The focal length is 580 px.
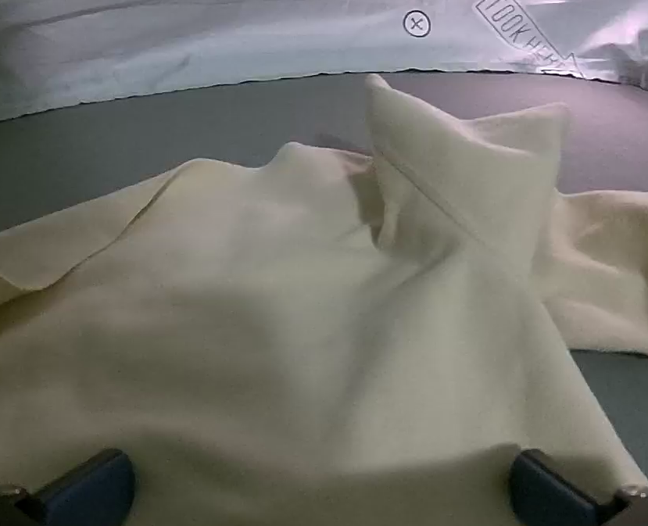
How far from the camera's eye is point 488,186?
0.218m

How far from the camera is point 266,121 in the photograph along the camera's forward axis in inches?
14.78

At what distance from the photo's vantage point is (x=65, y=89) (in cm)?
39.9

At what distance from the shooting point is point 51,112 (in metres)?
0.404

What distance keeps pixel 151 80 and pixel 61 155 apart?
10.9 centimetres

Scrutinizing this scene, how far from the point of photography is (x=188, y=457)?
0.490 ft

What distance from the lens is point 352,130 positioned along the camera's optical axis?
0.365 meters

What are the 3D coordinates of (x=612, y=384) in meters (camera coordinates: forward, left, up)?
(0.184, -0.101, -0.040)

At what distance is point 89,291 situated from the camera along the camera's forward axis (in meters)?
0.207

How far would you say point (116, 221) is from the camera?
0.246 meters

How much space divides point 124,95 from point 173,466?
0.347 m

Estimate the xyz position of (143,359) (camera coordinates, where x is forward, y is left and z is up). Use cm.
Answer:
(18.1, 5.9, -3.0)

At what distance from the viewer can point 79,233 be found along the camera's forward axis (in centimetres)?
23.8

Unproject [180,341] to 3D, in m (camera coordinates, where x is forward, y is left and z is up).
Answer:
(0.187, 0.047, -0.025)

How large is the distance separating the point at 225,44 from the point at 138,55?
0.066 metres
